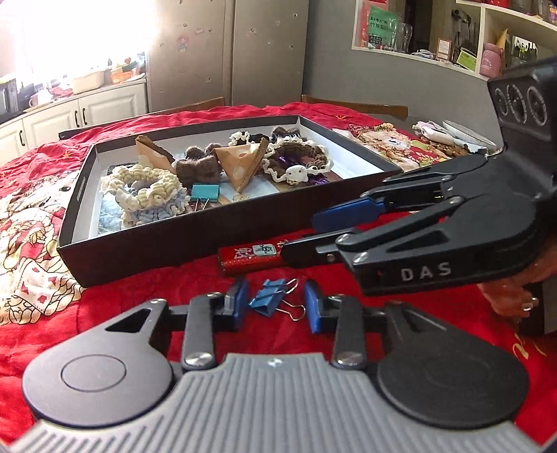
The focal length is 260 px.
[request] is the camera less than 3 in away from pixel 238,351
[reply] nope
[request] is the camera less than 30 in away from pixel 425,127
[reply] yep
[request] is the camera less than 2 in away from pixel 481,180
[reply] nope
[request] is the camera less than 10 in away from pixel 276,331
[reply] yep
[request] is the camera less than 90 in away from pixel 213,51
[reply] yep
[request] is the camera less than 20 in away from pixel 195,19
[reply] nope
